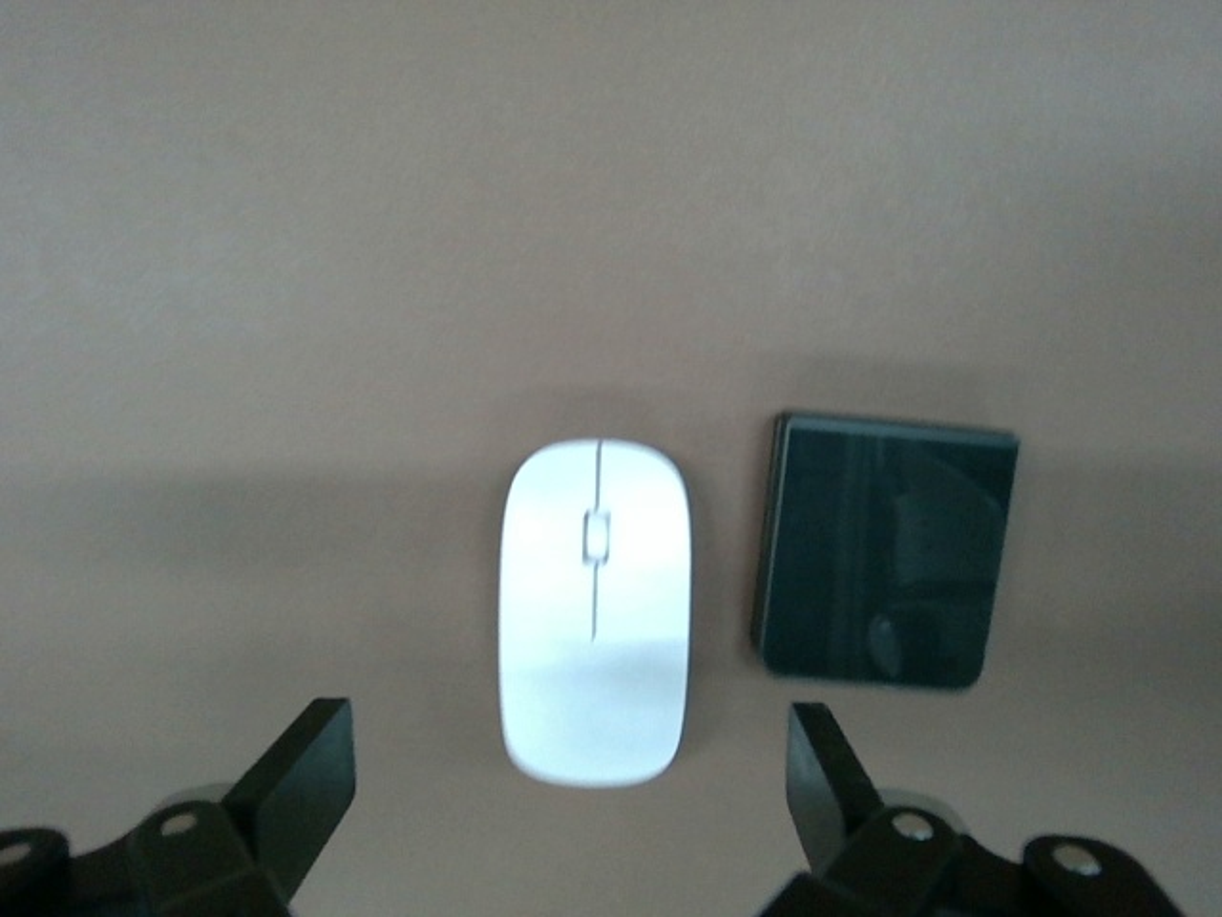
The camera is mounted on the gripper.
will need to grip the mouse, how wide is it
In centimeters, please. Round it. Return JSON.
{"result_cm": 6}

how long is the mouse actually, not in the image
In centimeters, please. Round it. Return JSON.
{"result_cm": 11}

